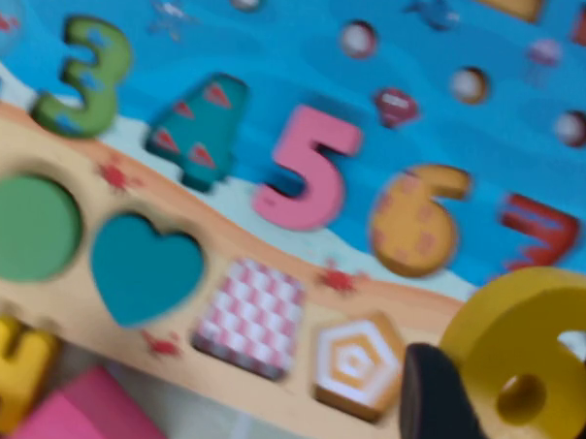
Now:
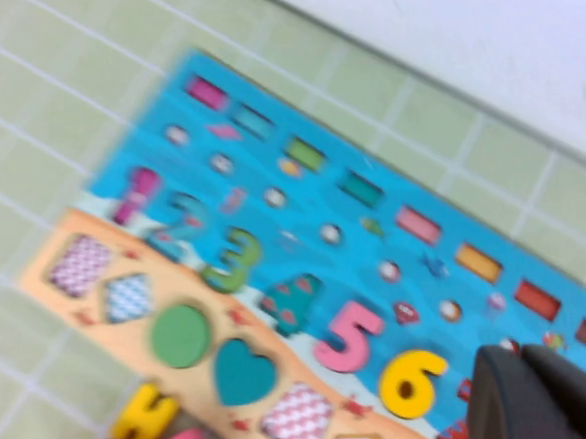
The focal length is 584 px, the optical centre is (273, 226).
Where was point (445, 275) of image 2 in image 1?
[454, 25]
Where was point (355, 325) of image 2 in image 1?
[315, 146]
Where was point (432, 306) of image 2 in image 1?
[438, 85]
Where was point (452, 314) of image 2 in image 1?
[473, 91]
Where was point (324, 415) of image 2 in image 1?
[292, 300]
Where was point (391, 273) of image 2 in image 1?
[361, 42]
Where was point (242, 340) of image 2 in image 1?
[134, 213]
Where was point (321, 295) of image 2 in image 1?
[249, 106]
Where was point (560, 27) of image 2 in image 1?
out of view
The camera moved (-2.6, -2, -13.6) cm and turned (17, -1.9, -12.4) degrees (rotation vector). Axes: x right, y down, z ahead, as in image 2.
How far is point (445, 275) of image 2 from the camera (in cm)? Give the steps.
Same point in image 1: (454, 25)
Lens distortion: small
With the camera's turn undone = (454, 25) rotated by (-17, 1.9, 12.4) degrees = (486, 247)
Parallax in x = 486 - 445 = 41 px
Pixels from centre = 486 - 273 = 213 px
Depth = (focal length × move right - pixels from centre × move ahead) / parallax = (584 × (-2.6) - 213 × (-13.6)) / 41 = (-1518.4 - (-2896.8)) / 41 = 1378.4 / 41 = 33.6 cm
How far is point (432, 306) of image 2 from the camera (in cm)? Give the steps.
Same point in image 1: (438, 85)
Lens distortion: small
With the camera's turn undone = (438, 85) rotated by (-17, 1.9, 12.4) degrees = (464, 299)
Parallax in x = 464 - 432 = 32 px
Pixels from centre = 464 - 273 = 191 px
Depth = (focal length × move right - pixels from centre × move ahead) / parallax = (584 × (-2.6) - 191 × (-13.6)) / 32 = (-1518.4 - (-2597.6)) / 32 = 1079.2 / 32 = 33.7 cm
